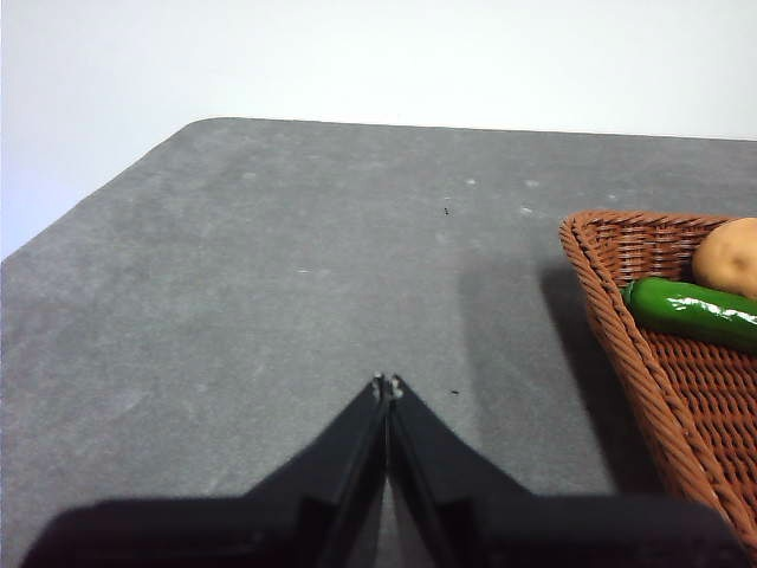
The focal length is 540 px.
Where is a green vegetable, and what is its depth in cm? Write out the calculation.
Pixel: (681, 308)
Edges: (686, 335), (697, 287)
Size in the image = √((697 − 686)² + (335 − 287)²) = 49 px
True size ≈ 3.0 cm
Distance from the camera = focal length × true size ÷ size in the image = 540 × 3.0 ÷ 49 = 33.1 cm
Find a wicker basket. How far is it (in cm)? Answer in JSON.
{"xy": [690, 389], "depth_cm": 29.7}
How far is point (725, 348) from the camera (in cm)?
32.7
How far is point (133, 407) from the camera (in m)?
0.287
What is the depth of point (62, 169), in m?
0.787
